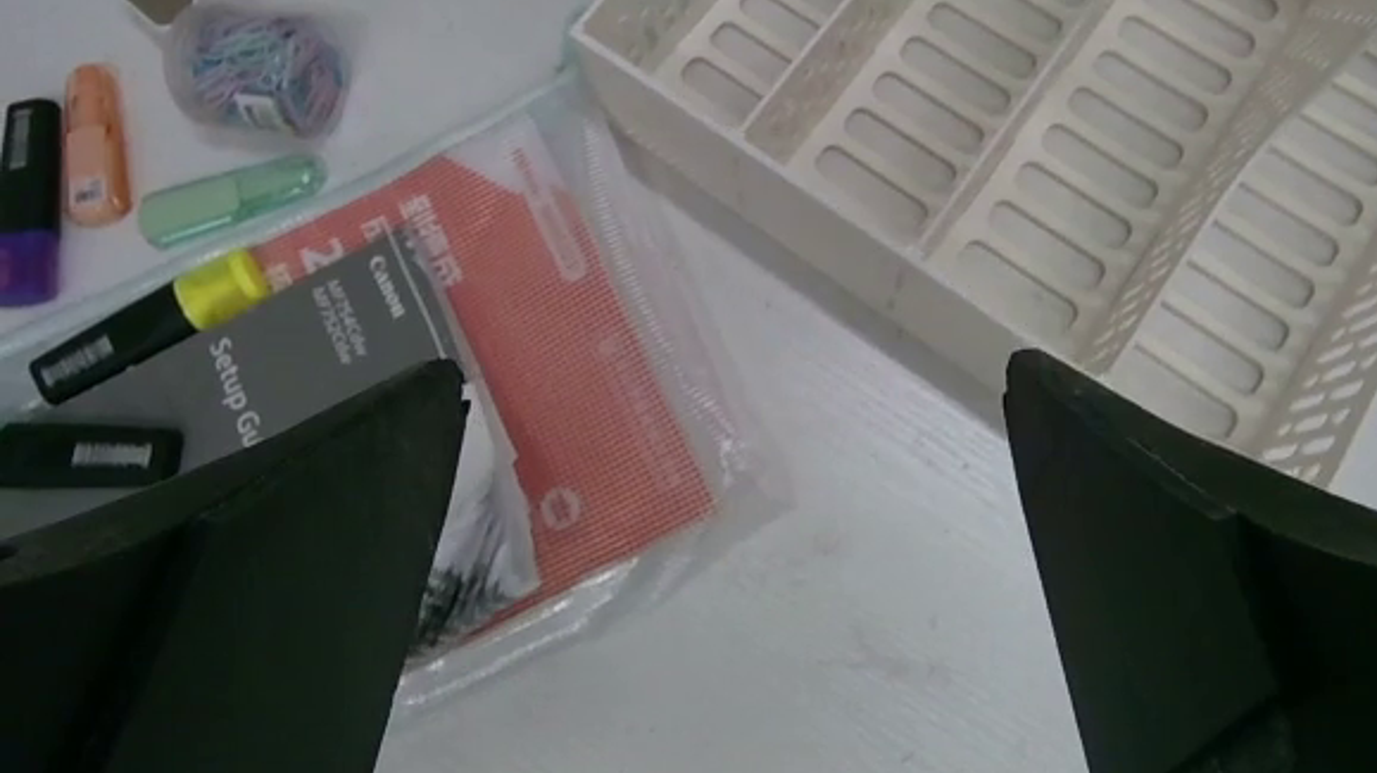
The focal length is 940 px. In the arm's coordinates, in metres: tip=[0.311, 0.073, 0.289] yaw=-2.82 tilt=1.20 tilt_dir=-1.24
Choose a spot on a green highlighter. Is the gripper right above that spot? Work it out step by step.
Green highlighter: at (193, 210)
Going straight down, the gripper lands at: (772, 501)
Offset right in the picture ≈ -0.271 m
Offset up in the picture ≈ 0.132 m
Picture right, in the arm's axes = (cos(yaw), sin(yaw)) = (cos(-2.82), sin(-2.82)) = (-0.949, -0.316)
Picture up, in the arm's axes = (-sin(yaw), cos(yaw)) = (0.316, -0.949)
Move = offset right · picture right + offset up · picture up = -0.271 · (-0.949, -0.316) + 0.132 · (0.316, -0.949) = (0.299, -0.040) m
Goal = tip + move = (0.311, 0.073) + (0.299, -0.040) = (0.610, 0.033) m
Length of the move = √(0.299² + (-0.040)²) = 0.302 m
Lined up (within 0.02 m)? 0.302 ≥ 0.02, so no
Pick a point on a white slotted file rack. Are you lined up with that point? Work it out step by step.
White slotted file rack: at (1128, 86)
Going straight down, the gripper lands at: (772, 501)
Offset right in the picture ≈ 0.170 m
Offset up in the picture ≈ 0.189 m
Picture right, in the arm's axes = (cos(yaw), sin(yaw)) = (cos(-2.82), sin(-2.82)) = (-0.949, -0.316)
Picture up, in the arm's axes = (-sin(yaw), cos(yaw)) = (0.316, -0.949)
Move = offset right · picture right + offset up · picture up = 0.170 · (-0.949, -0.316) + 0.189 · (0.316, -0.949) = (-0.102, -0.233) m
Goal = tip + move = (0.311, 0.073) + (-0.102, -0.233) = (0.209, -0.160) m
Length of the move = √((-0.102)² + (-0.233)²) = 0.254 m
Lined up (within 0.02 m)? 0.254 ≥ 0.02, so no
